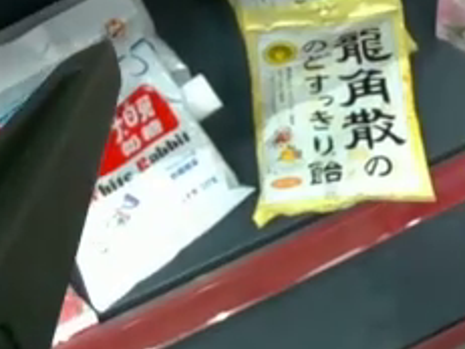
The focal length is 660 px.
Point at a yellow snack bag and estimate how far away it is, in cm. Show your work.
Location: (337, 124)
Opposite edges: (254, 116), (411, 93)
Span in the image = sqrt((411 - 254)^2 + (116 - 93)^2) = 159 px
True span ≈ 12.2 cm
Distance from the camera = focal length * true span / span in the image = 660 * 12.2 / 159 = 50.6 cm
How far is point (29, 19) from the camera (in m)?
0.575
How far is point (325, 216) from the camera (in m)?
0.489
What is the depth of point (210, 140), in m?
0.505
